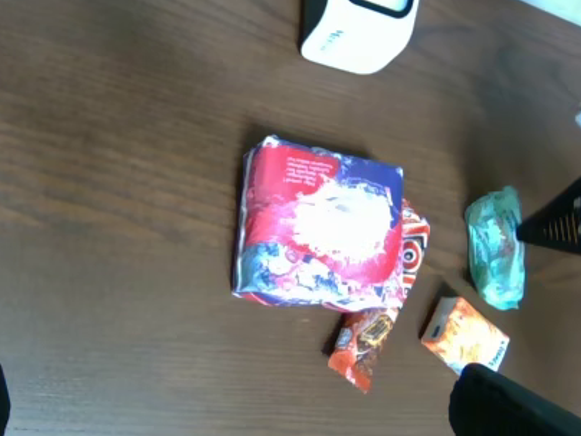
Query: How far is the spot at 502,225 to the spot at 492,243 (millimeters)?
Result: 20 mm
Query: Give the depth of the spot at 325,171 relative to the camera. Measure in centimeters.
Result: 35.8 cm
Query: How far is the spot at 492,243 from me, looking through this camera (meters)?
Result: 0.470 m
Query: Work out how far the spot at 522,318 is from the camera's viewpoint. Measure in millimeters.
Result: 528 mm
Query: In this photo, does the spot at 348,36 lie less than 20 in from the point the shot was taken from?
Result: yes
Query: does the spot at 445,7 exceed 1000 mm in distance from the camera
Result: no
